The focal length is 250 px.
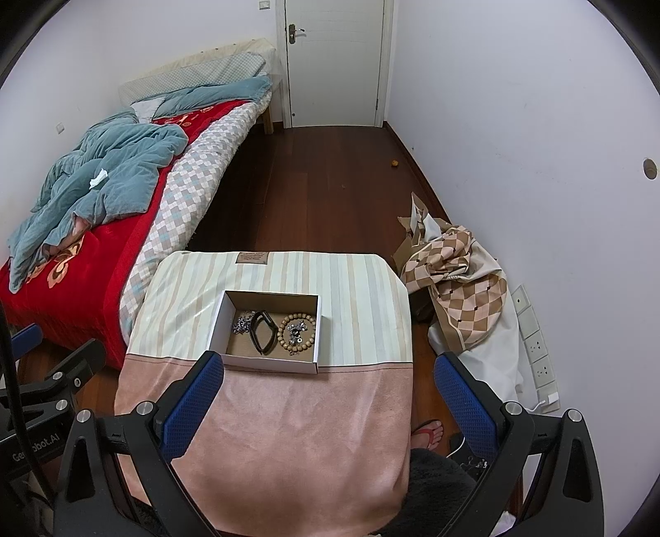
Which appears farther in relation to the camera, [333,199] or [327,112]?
[327,112]

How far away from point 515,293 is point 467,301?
191mm

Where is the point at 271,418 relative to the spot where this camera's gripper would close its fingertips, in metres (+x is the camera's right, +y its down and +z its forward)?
(-0.094, 0.189, 0.239)

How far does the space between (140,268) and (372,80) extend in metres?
2.222

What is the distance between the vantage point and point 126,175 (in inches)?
23.54

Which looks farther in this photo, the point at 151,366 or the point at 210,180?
the point at 210,180

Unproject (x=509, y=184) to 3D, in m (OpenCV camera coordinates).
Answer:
(0.643, -0.339, 0.685)

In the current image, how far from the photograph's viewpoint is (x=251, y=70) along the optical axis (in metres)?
1.415

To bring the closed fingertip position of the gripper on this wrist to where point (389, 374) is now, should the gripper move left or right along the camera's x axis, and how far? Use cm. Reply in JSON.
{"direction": "right", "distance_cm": 10.6}

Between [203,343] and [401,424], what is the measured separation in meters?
0.388

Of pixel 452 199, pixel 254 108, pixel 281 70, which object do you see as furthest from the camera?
pixel 281 70

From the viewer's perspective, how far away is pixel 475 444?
0.218 ft

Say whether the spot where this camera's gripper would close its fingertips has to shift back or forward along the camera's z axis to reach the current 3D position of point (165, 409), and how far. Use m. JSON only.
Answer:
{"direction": "back", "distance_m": 0.063}

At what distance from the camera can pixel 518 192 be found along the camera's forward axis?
2.115ft

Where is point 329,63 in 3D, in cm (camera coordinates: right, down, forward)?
(0.9, -178.9, 153.3)

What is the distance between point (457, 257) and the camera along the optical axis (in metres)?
0.768

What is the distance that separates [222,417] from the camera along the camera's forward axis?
36.2cm

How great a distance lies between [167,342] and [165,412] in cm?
46.3

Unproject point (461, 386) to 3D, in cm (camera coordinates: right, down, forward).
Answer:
(5.2, 4.1, 8.4)

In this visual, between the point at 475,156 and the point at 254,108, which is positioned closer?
the point at 475,156

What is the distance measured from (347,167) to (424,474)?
167.8cm

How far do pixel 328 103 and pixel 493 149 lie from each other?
1.681 metres

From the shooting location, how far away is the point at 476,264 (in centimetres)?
76.1

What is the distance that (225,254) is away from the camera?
566 mm

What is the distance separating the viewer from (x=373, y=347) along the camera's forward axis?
0.444 m

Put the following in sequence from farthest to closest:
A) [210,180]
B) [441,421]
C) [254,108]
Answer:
[254,108] → [210,180] → [441,421]

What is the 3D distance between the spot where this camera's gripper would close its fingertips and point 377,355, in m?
0.331
